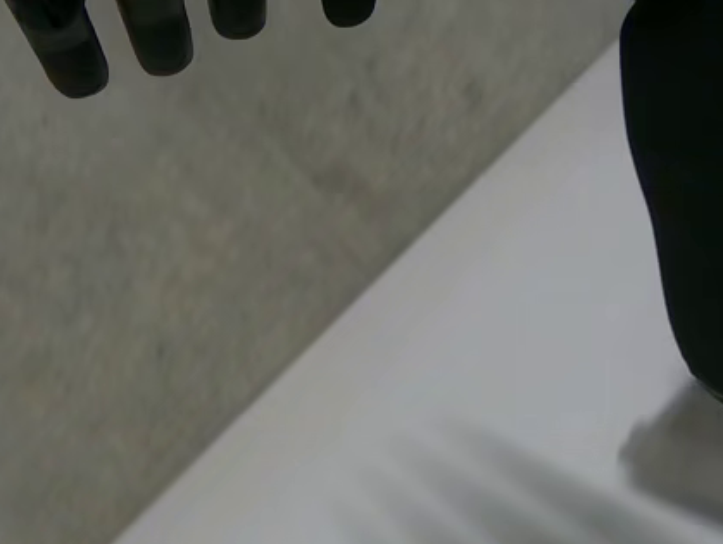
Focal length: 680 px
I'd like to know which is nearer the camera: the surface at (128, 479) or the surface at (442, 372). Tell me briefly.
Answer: It's the surface at (442, 372).
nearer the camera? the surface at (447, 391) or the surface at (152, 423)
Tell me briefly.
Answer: Pretty sure it's the surface at (447, 391).
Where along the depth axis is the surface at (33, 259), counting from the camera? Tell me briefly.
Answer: 59.8 centimeters.
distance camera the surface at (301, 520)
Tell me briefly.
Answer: 43.3 centimeters or so.
